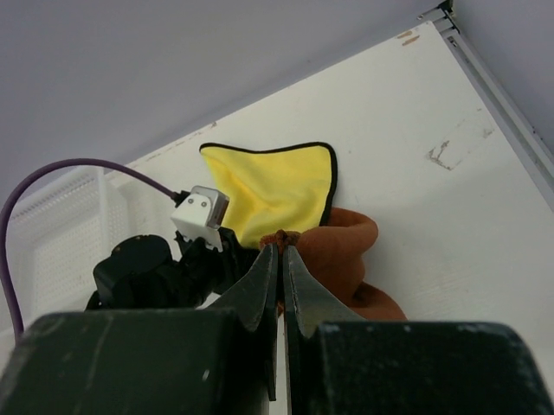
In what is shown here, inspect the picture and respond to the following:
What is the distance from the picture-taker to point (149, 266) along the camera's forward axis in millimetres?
319

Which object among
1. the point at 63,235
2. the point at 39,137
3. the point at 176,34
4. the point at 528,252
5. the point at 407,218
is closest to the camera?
the point at 528,252

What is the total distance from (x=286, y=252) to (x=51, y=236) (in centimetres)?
81.2

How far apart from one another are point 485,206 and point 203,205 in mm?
366

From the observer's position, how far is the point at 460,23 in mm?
586

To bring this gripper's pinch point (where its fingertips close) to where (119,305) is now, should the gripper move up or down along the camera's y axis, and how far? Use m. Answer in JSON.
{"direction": "down", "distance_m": 0.067}

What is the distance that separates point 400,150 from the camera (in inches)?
20.74

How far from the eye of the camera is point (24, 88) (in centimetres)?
56.2

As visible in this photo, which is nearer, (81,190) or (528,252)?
(528,252)

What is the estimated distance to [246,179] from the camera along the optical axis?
0.61 m

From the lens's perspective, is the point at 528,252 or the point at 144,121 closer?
the point at 528,252

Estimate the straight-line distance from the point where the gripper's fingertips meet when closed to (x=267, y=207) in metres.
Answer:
0.43

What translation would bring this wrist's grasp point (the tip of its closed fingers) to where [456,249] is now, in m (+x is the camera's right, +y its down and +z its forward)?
(0.230, 0.031, 0.298)

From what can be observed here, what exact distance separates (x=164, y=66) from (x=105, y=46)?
9.3 centimetres

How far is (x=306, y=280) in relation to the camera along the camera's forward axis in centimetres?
10.2

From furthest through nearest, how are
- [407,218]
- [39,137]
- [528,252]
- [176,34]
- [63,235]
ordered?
1. [63,235]
2. [39,137]
3. [176,34]
4. [407,218]
5. [528,252]

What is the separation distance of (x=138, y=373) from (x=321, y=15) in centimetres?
65.3

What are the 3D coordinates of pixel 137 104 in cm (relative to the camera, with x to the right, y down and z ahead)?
(-27.9, -20.7, 64.4)

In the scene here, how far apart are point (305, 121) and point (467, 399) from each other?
61.4 centimetres

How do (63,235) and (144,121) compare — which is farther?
(63,235)

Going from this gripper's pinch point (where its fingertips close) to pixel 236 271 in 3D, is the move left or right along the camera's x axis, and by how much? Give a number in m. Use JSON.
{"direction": "left", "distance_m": 0.057}

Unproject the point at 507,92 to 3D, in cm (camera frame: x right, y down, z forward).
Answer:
(34.7, -18.6, 52.2)

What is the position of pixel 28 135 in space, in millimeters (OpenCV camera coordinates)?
(-491, -149, 646)

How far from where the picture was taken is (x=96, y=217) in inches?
28.81

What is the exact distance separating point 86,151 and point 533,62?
0.80 metres

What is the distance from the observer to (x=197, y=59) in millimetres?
592

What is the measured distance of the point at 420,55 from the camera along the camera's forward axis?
0.57m
